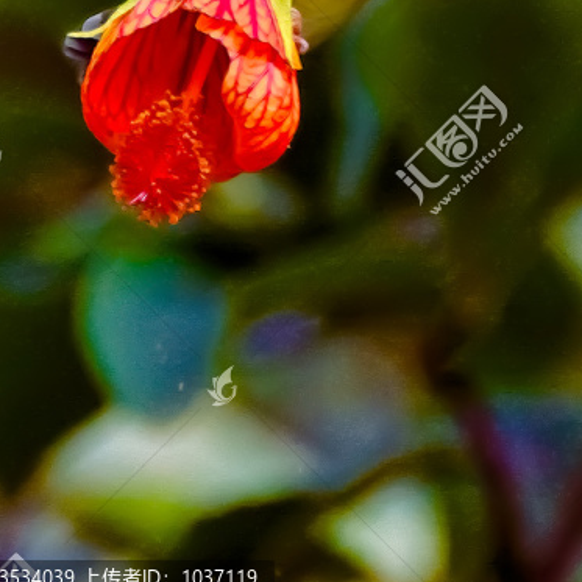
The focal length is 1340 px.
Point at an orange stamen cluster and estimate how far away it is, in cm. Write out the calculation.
Pixel: (167, 153)
Opposite edges: (144, 220), (206, 36)
Size in the image = √((206 - 144)² + (220 - 36)²) = 194 px
Physical size ≈ 2.7 cm
Depth = focal length × physical size / size in the image = 1340 × 2.7 / 194 = 18.6 cm
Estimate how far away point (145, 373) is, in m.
0.239
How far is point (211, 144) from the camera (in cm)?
18.7
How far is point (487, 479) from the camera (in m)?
0.241
